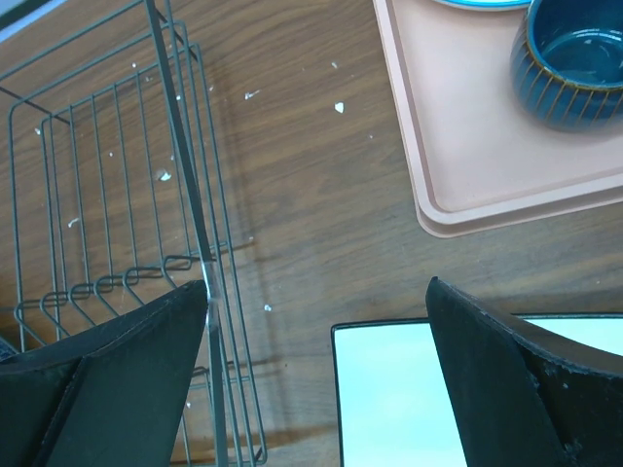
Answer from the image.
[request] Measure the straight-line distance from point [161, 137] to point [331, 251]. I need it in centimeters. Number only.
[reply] 21.5
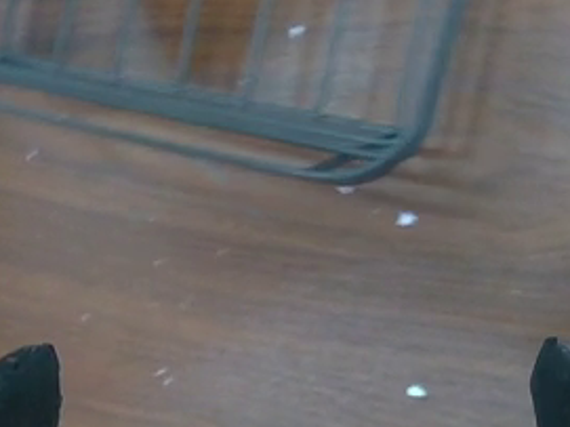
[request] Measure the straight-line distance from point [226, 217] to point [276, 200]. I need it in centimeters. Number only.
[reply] 2.3
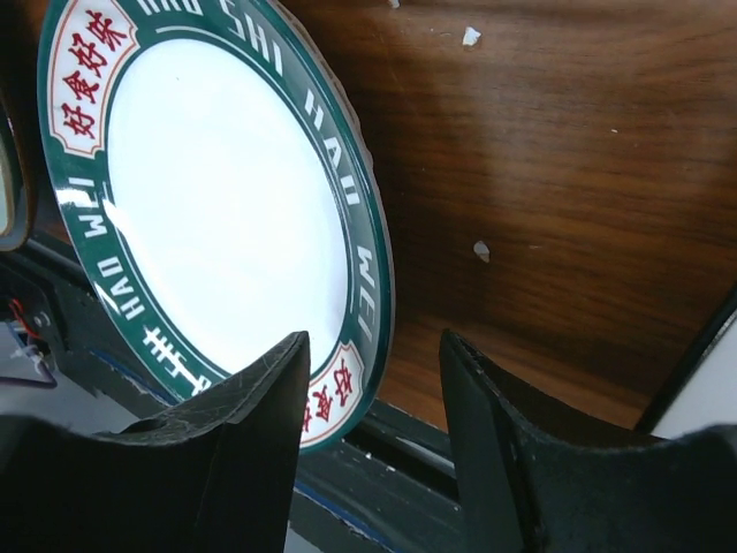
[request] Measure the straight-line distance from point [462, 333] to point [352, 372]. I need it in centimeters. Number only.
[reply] 4.4
